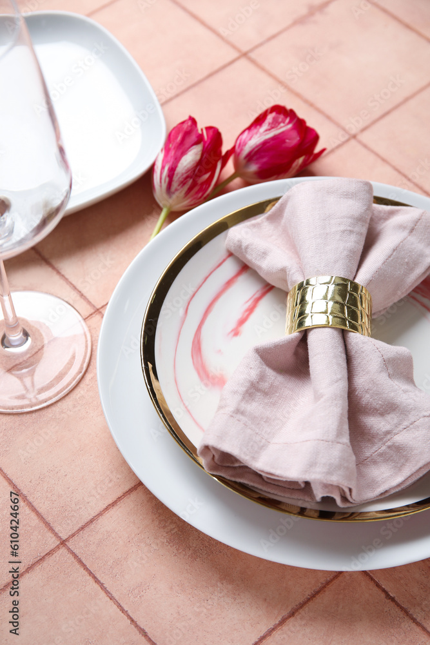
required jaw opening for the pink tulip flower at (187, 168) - 4 cm.
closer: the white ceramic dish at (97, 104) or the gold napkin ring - The gold napkin ring.
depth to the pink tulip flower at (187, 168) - 58 cm.
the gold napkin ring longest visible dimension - 5 cm.
